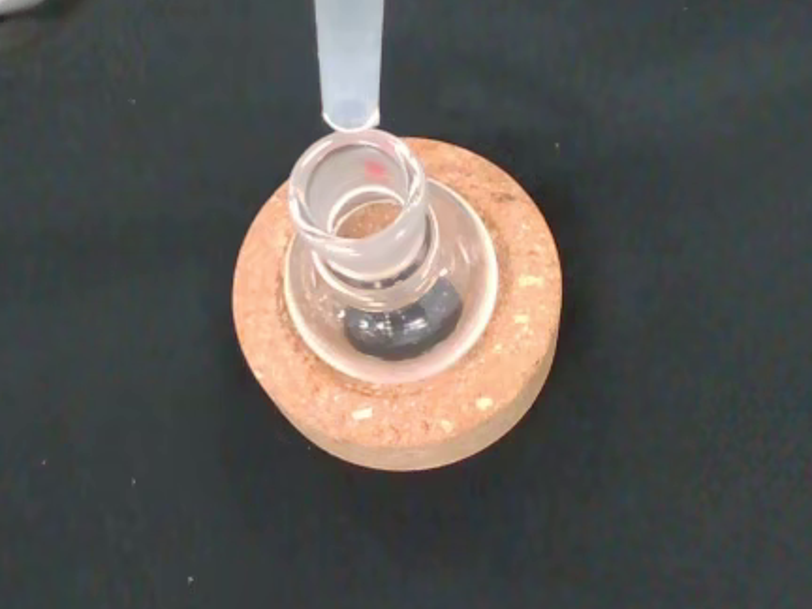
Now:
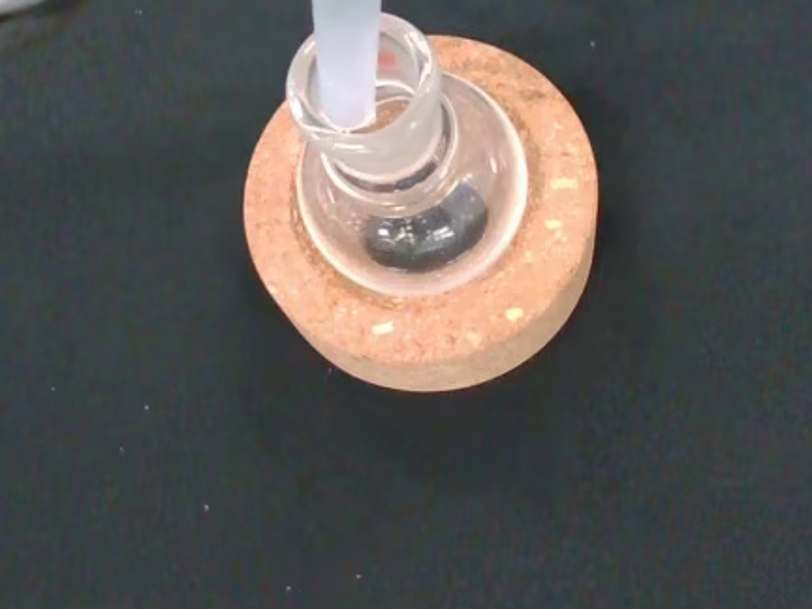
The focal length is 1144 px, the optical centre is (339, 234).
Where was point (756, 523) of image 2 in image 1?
[703, 600]
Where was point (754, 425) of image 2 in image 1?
[702, 508]
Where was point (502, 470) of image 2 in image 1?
[470, 547]
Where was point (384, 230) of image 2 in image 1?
[365, 322]
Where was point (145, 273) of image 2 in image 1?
[135, 351]
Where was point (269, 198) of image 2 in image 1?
[257, 288]
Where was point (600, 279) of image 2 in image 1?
[562, 366]
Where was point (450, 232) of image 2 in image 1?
[425, 323]
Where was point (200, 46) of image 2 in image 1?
[189, 134]
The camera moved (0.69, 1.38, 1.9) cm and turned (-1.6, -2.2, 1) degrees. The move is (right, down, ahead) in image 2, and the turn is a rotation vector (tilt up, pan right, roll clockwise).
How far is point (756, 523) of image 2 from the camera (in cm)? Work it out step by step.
In image 1: (703, 600)
Lens distortion: small
Corrected for the turn = (703, 600) rotated by (1.6, 2.2, -1) degrees = (755, 563)
Shift in y = 563 − 523 = 40 px
Pixels from centre = 563 − 234 = 329 px
Depth = (focal length × move down − pixels from centre × move ahead) ÷ shift = (1144 × 1.38 − 329 × 1.9) ÷ 40 = (1578.72 − 625.1) ÷ 40 = 953.62 ÷ 40 = 23.8 cm
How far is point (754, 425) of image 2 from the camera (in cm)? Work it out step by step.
In image 1: (702, 508)
Lens distortion: small
Corrected for the turn = (702, 508) rotated by (1.6, 2.2, -1) degrees = (753, 471)
Shift in y = 471 − 425 = 46 px
Pixels from centre = 471 − 234 = 237 px
Depth = (focal length × move down − pixels from centre × move ahead) ÷ shift = (1144 × 1.38 − 237 × 1.9) ÷ 46 = (1578.72 − 450.3) ÷ 46 = 1128.42 ÷ 46 = 24.5 cm
